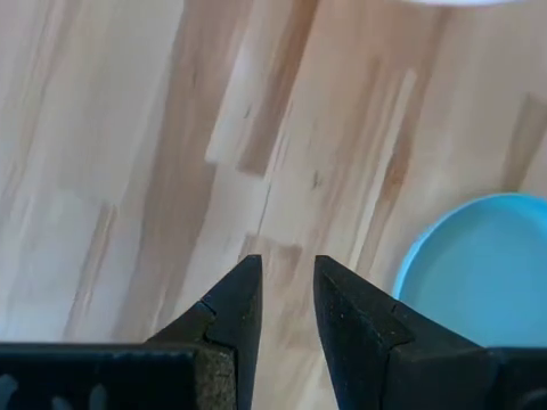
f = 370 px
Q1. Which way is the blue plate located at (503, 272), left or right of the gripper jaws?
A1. right

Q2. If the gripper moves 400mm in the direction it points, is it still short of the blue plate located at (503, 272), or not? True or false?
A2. False.

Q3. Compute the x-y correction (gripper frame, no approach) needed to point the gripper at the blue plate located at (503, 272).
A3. 189mm to the right, then 96mm down.

